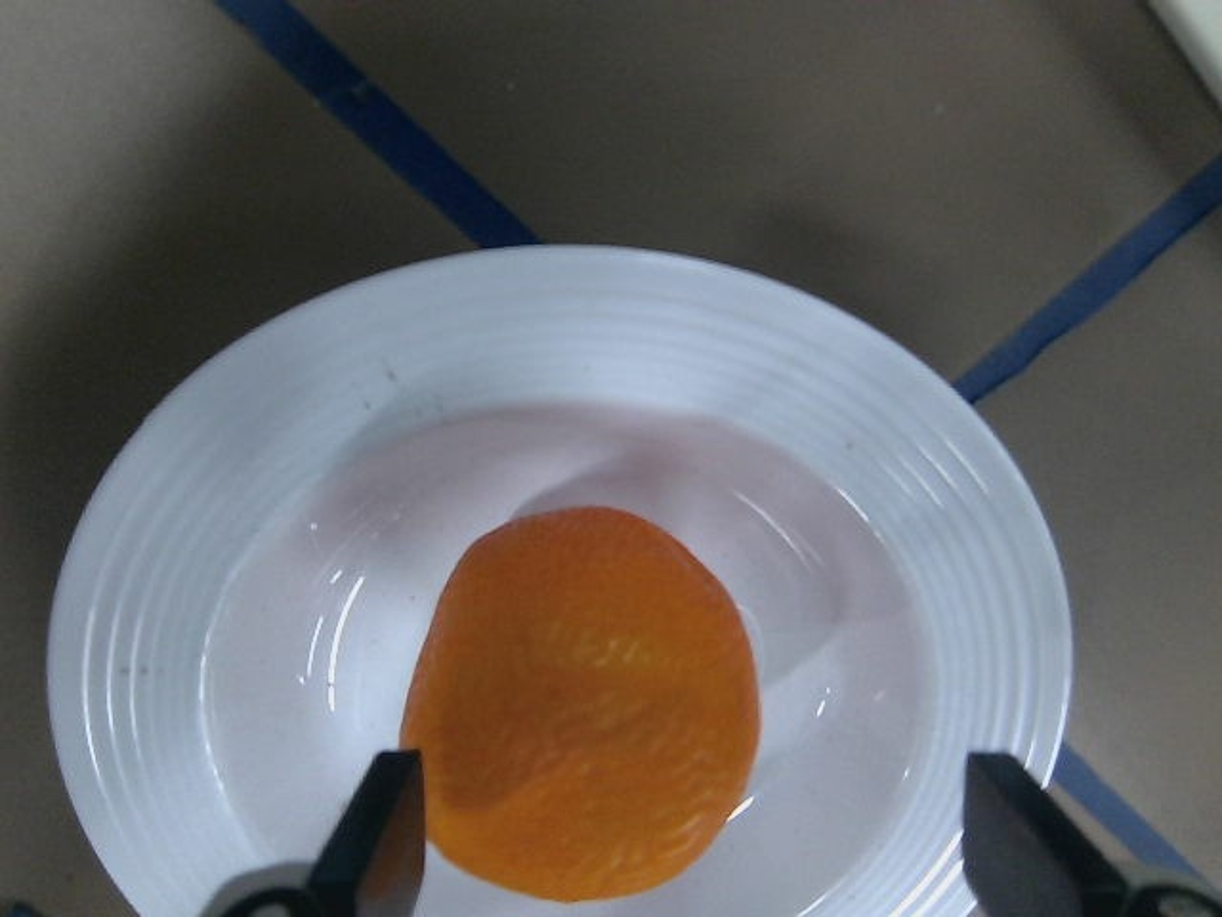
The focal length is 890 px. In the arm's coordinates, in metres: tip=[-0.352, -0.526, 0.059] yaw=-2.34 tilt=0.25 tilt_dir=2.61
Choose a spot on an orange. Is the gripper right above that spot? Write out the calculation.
Orange: pixel (583, 711)
Where the gripper would land: (684, 779)
Gap right in the image: about -0.017 m
Gap up in the image: about 0.021 m
Image right, in the arm's axes = (cos(yaw), sin(yaw)) = (cos(-2.34), sin(-2.34)) = (-0.696, -0.718)
Image up, in the arm's axes = (-sin(yaw), cos(yaw)) = (0.718, -0.696)
Move = gap right * image right + gap up * image up = -0.017 * (-0.696, -0.718) + 0.021 * (0.718, -0.696) = (0.027, -0.002) m
Goal = tip + move = (-0.352, -0.526) + (0.027, -0.002) = (-0.325, -0.528) m
Distance to move = sqrt(0.027^2 + (-0.002)^2) = 0.027 m
Lined up (within 0.02 m)? 0.027 >= 0.02, so no
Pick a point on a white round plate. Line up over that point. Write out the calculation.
White round plate: pixel (270, 543)
Where the gripper would land: (684, 779)
Gap right in the image: about -0.081 m
Gap up in the image: about 0.033 m
Image right, in the arm's axes = (cos(yaw), sin(yaw)) = (cos(-2.34), sin(-2.34)) = (-0.696, -0.718)
Image up, in the arm's axes = (-sin(yaw), cos(yaw)) = (0.718, -0.696)
Move = gap right * image right + gap up * image up = -0.081 * (-0.696, -0.718) + 0.033 * (0.718, -0.696) = (0.080, 0.035) m
Goal = tip + move = (-0.352, -0.526) + (0.080, 0.035) = (-0.272, -0.491) m
Distance to move = sqrt(0.080^2 + 0.035^2) = 0.087 m
Lined up already (within 0.02 m)? 0.087 >= 0.02, so no
